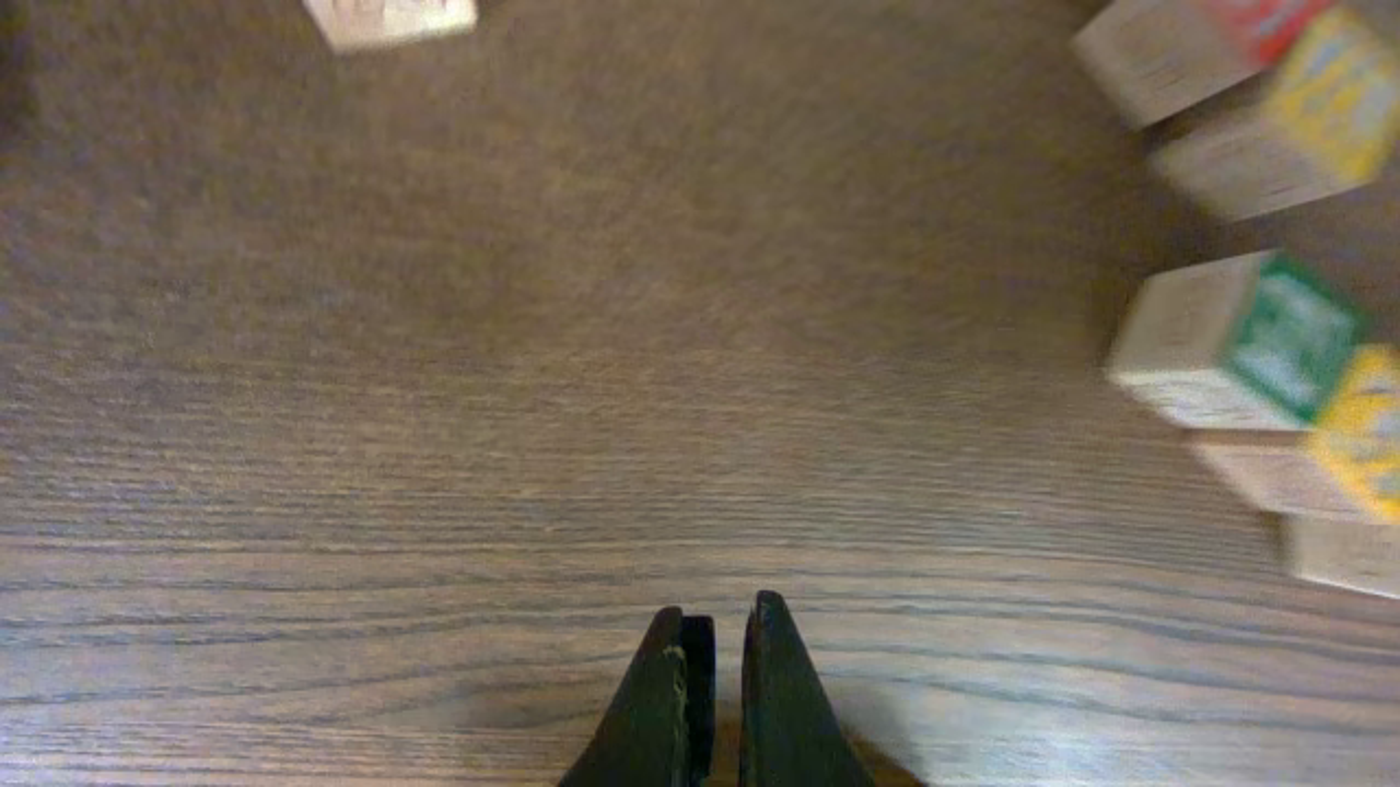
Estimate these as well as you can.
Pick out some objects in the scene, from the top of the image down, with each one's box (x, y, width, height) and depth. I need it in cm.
plain wooden block: [1074, 0, 256, 127]; 17.0 cm
plain wooden block: [1151, 9, 249, 212]; 16.0 cm
yellow wooden block: [1262, 9, 138, 177]; 16.0 cm
plain wooden block: [1107, 251, 256, 180]; 15.4 cm
plain wooden block: [1188, 431, 186, 91]; 16.9 cm
plain wooden block: [1284, 518, 116, 81]; 17.5 cm

